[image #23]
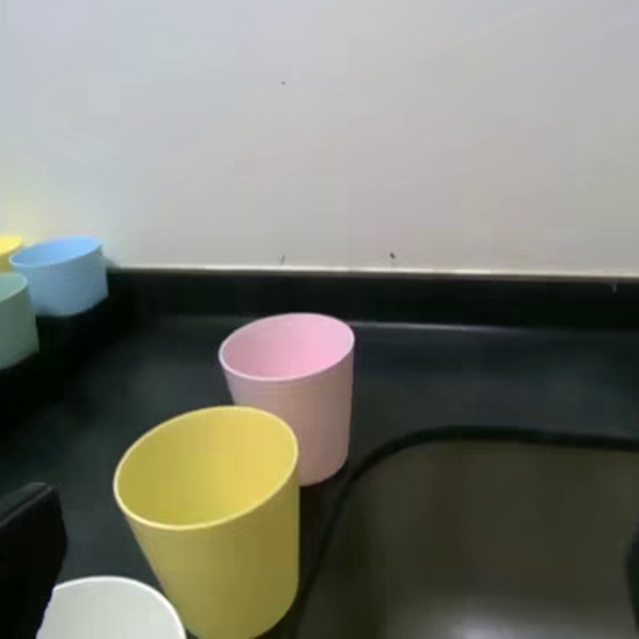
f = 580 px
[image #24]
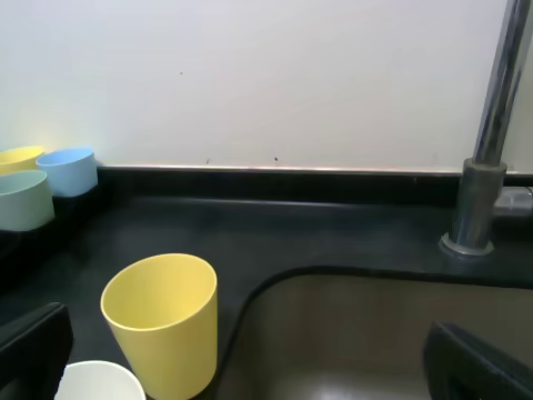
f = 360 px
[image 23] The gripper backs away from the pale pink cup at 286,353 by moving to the right.
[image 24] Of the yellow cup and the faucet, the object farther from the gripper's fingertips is the faucet.
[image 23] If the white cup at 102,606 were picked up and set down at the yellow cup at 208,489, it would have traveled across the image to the right.
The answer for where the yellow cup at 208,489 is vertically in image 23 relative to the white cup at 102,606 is up.
